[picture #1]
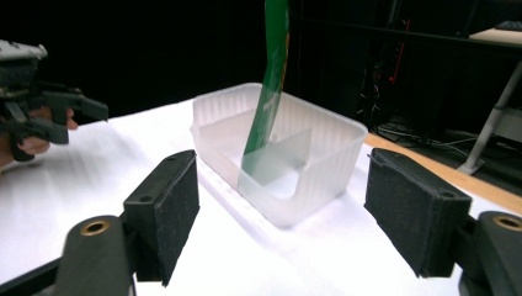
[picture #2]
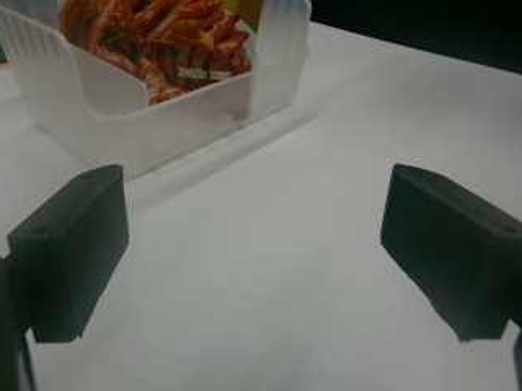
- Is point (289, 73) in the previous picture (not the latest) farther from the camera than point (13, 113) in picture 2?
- yep
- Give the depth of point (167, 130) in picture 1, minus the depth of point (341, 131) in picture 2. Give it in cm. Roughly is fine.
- 16 cm
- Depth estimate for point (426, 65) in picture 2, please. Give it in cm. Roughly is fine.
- 57 cm
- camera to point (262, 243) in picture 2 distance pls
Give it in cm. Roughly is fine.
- 21 cm
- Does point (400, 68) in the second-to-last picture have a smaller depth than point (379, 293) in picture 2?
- nope
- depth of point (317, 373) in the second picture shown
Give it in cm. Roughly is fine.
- 15 cm
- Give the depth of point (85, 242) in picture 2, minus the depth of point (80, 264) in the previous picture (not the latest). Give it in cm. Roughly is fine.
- 2 cm
